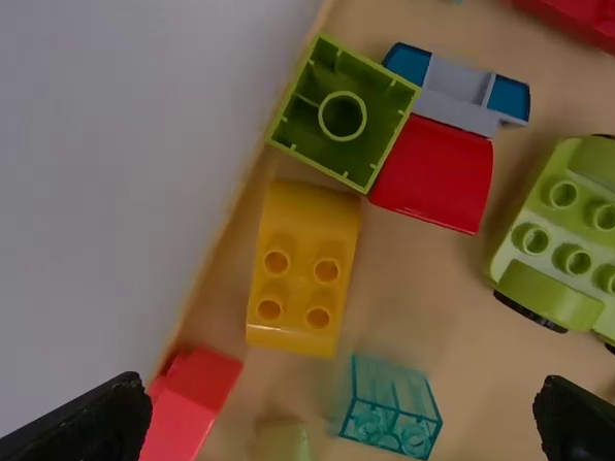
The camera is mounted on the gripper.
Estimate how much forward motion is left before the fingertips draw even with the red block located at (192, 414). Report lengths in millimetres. Roughly 27 millimeters.
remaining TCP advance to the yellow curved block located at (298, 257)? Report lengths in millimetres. I'd say 48 millimeters.
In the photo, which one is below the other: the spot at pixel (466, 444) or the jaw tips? In the photo, the spot at pixel (466, 444) is below the jaw tips.
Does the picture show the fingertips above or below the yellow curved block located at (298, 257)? The fingertips appear below the yellow curved block located at (298, 257) in the picture.
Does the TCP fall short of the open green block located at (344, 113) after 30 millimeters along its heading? Yes.
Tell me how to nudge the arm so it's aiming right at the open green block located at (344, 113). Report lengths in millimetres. The offset is 1 millimeter to the right and 57 millimeters up.
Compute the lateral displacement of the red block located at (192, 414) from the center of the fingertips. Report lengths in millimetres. My estimate is 50 millimeters to the left.
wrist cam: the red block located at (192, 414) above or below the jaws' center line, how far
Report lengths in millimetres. Shift 35 millimeters down to line up.
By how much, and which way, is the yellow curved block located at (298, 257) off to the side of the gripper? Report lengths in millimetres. Just about 14 millimeters to the left.
